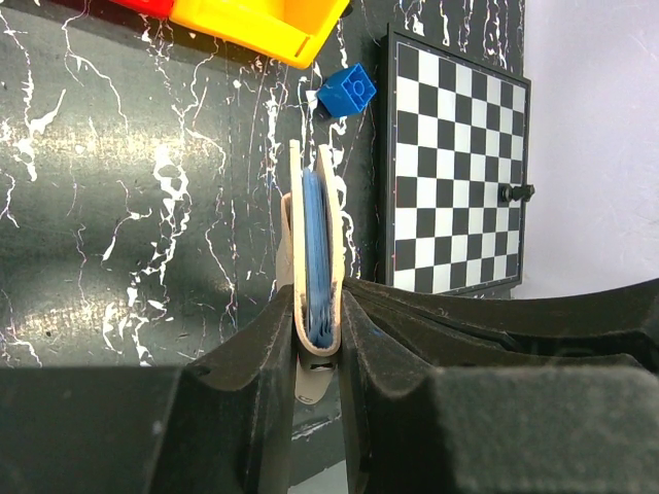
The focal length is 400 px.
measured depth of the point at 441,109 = 48.3cm
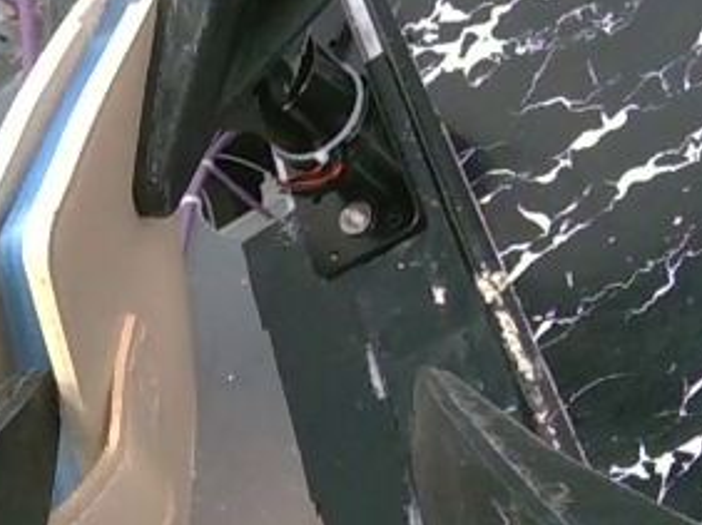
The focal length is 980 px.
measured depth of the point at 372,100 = 57.3cm
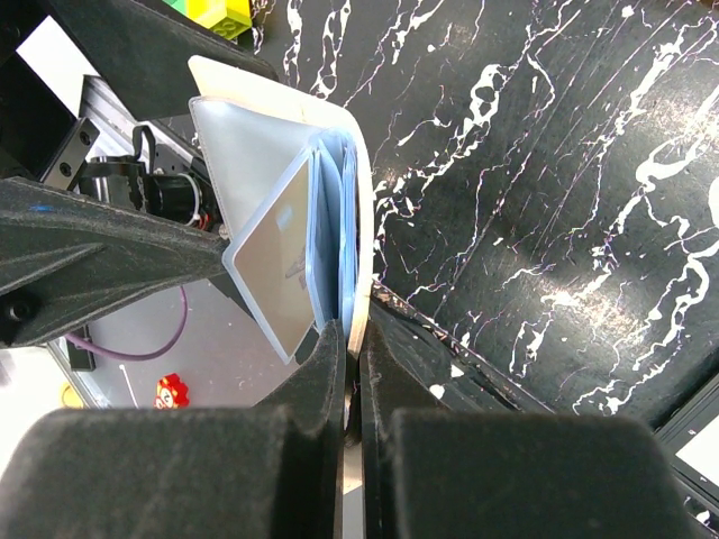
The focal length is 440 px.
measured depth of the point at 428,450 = 3.2cm
